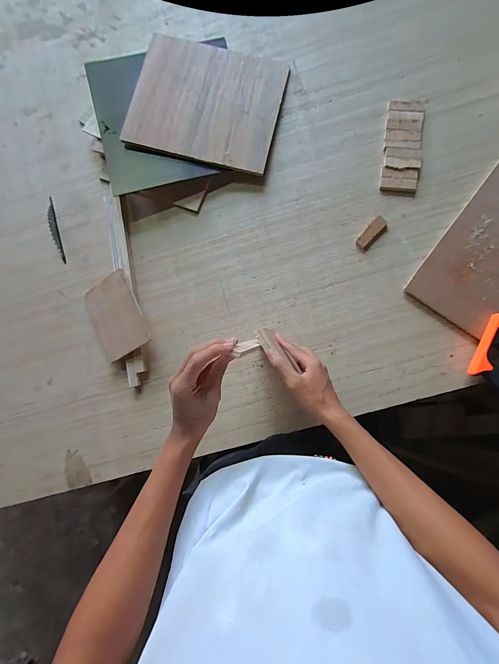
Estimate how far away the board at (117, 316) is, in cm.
58.2
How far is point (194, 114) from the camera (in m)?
0.59
